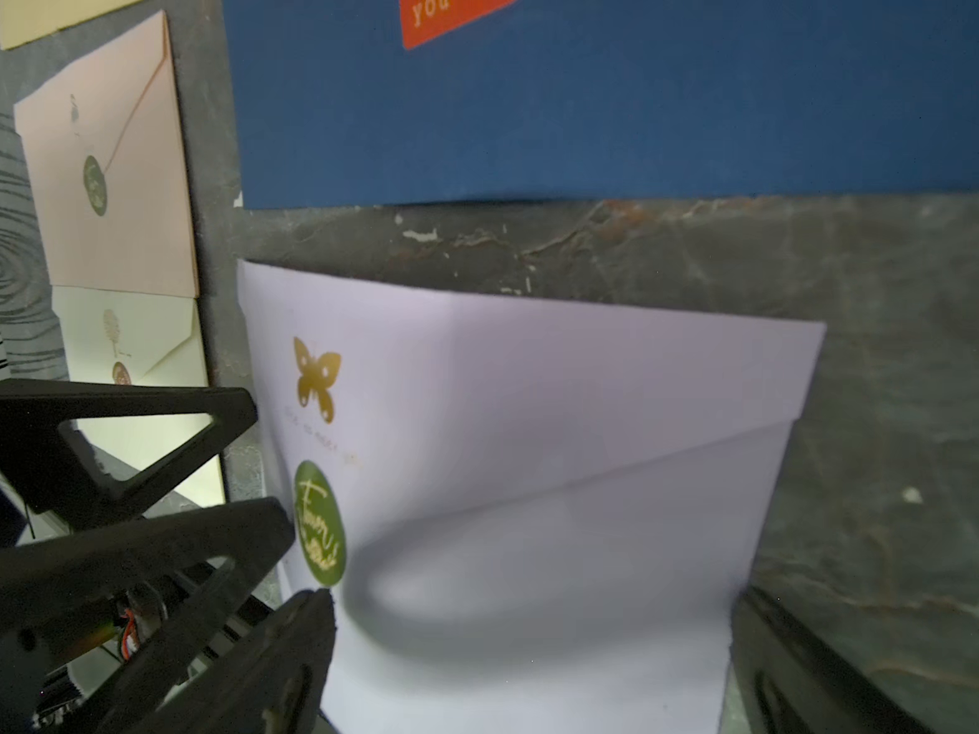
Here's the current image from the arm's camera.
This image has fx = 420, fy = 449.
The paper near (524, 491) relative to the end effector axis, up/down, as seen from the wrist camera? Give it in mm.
up 11 mm
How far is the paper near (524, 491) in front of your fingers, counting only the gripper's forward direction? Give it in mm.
~24 mm
